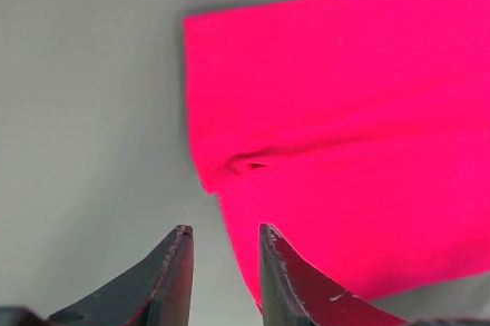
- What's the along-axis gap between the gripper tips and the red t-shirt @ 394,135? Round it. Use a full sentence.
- The approach-axis offset between the TCP and the red t-shirt @ 394,135 is 12 cm.
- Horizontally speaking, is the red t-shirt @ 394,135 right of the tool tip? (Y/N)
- Y
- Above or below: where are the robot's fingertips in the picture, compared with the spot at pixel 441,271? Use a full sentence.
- In the picture, the robot's fingertips are above the spot at pixel 441,271.
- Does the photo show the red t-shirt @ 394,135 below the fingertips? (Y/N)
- N.
